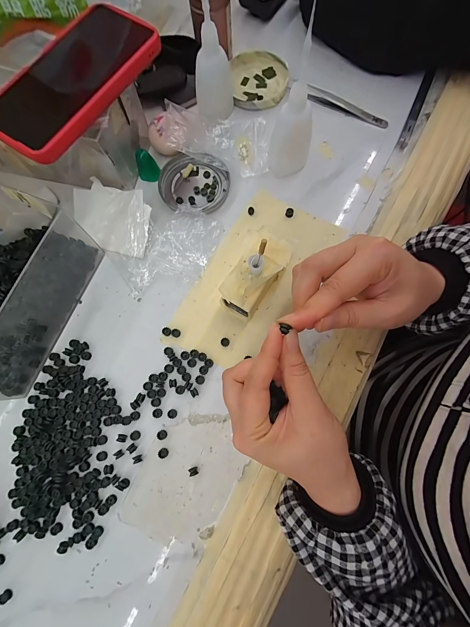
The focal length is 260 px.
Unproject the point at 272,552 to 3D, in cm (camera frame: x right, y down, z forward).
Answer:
(3.2, 20.5, 20.2)

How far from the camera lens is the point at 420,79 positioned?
345 millimetres

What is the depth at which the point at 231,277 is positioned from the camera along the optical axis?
246 millimetres

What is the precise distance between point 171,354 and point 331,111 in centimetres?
34.8

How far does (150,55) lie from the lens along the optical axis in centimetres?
26.6

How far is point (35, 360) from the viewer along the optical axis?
0.867 feet

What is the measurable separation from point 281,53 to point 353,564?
582mm

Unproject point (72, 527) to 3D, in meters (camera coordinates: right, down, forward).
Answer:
(-0.145, 0.192, 0.216)

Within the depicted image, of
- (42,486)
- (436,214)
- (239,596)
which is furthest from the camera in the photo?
(436,214)

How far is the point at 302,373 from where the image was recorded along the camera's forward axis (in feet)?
0.56

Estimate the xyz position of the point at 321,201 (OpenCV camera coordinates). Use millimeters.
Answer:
(98, -123, 305)

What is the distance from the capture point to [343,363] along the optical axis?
0.25 meters

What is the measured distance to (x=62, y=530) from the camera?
0.22 metres

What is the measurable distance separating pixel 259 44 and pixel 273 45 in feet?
0.07

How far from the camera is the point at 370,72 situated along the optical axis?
1.163 feet

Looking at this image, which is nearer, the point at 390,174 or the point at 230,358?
the point at 230,358

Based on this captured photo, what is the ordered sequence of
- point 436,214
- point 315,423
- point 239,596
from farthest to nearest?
point 436,214
point 239,596
point 315,423

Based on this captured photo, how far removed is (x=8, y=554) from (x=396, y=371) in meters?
0.44

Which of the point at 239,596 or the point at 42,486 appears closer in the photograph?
the point at 239,596

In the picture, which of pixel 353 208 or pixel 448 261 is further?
pixel 353 208

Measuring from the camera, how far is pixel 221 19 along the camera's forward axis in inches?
12.83

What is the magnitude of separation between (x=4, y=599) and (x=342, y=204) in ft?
1.62

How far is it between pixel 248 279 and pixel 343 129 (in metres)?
0.24
